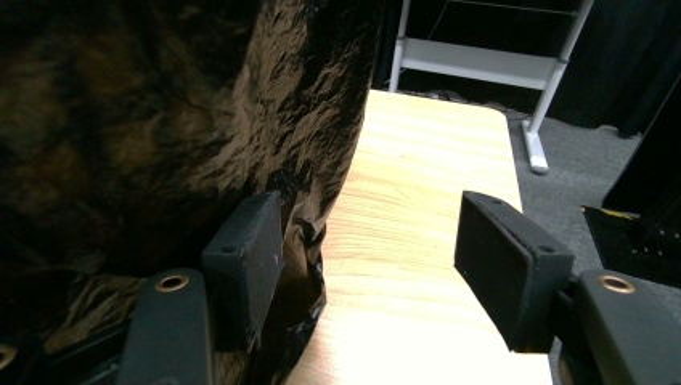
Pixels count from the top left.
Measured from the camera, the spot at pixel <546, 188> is 1411mm away.
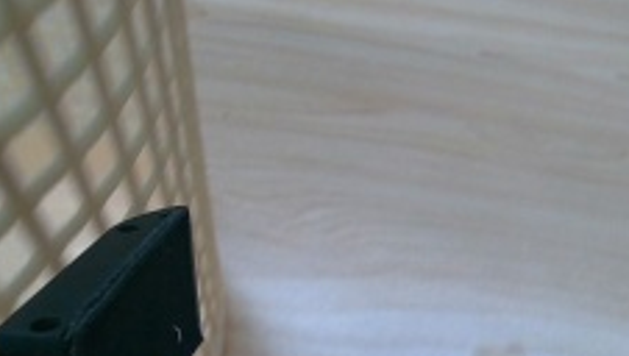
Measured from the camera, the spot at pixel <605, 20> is 353mm away.
